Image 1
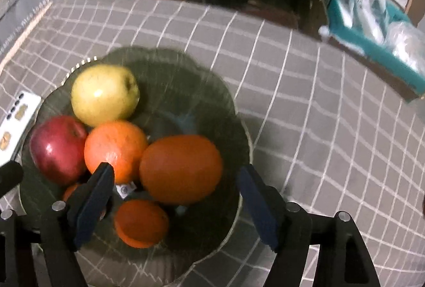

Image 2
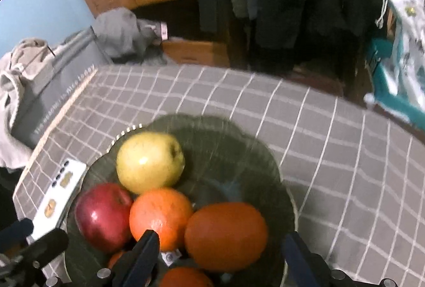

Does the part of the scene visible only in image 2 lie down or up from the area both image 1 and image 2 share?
Up

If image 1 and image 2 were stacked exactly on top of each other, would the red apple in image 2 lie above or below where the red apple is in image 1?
Below

